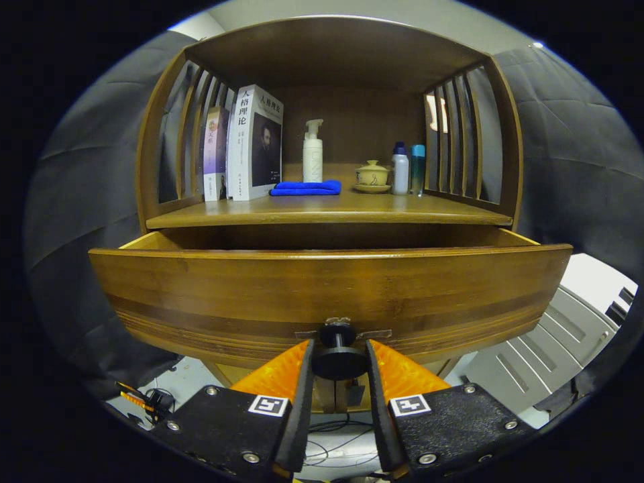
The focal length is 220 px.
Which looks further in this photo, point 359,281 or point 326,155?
point 326,155

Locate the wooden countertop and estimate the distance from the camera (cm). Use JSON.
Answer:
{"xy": [333, 209], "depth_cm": 25.0}

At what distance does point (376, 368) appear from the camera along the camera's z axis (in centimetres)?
9.3

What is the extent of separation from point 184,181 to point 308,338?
0.37m

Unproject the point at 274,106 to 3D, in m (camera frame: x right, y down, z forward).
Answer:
(-0.113, -0.345, 0.396)

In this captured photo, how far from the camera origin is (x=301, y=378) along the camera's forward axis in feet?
0.29

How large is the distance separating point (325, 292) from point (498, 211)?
1.031 feet

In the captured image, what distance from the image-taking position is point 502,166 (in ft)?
0.77

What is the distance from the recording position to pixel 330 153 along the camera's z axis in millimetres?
535

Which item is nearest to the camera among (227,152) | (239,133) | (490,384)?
(239,133)

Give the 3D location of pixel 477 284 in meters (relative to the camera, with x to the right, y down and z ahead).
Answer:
(0.119, 0.037, 0.135)

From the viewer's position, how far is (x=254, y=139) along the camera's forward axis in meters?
0.35

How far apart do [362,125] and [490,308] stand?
1.842 ft

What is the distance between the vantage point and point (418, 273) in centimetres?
13.3

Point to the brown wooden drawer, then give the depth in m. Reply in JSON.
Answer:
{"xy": [333, 295], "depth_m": 0.139}

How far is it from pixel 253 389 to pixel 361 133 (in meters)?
0.61

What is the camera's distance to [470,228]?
30.5 cm

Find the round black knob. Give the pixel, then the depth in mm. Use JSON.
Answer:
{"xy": [339, 362], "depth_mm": 109}

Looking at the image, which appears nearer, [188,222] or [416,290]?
[416,290]

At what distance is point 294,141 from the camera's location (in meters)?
0.52
